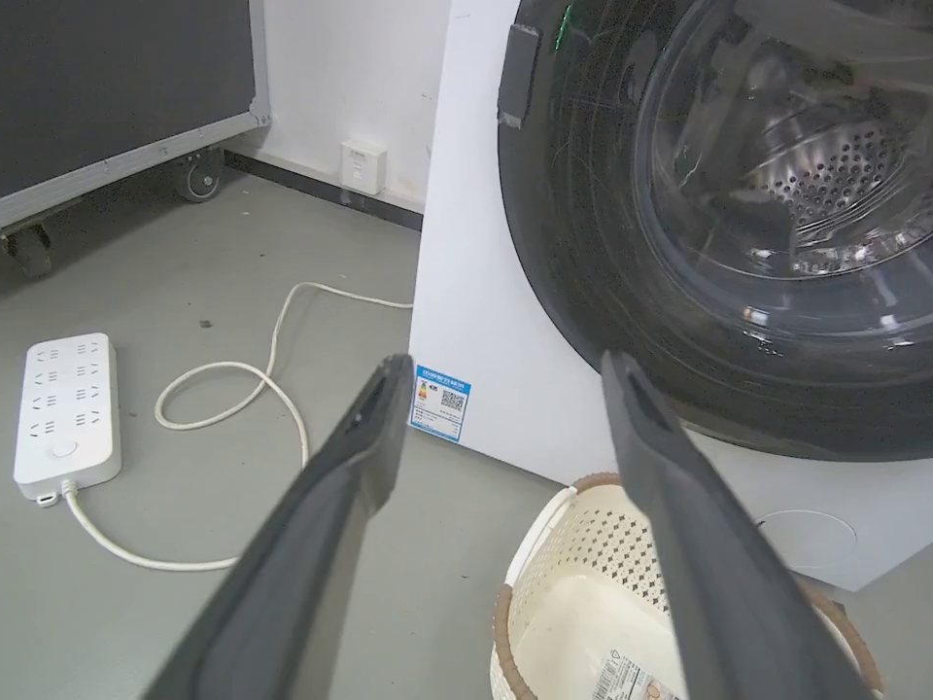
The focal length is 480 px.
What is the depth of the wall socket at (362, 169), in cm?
106.4
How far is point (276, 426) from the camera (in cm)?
63.1
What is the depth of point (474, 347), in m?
0.520
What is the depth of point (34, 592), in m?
0.431
